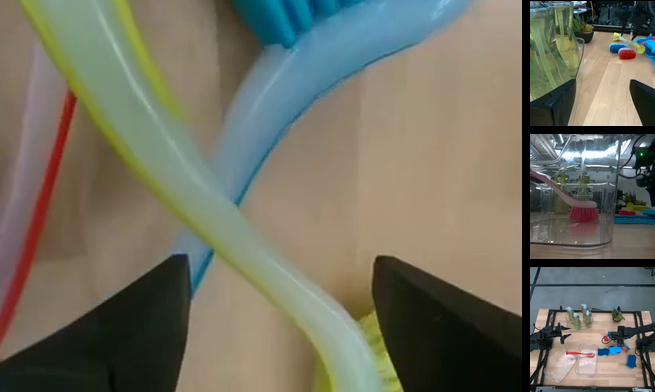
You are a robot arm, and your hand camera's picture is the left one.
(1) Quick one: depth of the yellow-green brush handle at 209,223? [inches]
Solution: Around 4.5in
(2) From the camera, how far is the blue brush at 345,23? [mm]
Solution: Around 112mm
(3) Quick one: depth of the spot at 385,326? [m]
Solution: Around 0.098m
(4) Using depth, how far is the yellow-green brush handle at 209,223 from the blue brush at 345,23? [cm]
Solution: Around 6.2cm
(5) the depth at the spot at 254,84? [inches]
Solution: Around 4.7in
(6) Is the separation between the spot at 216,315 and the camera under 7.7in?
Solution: Yep
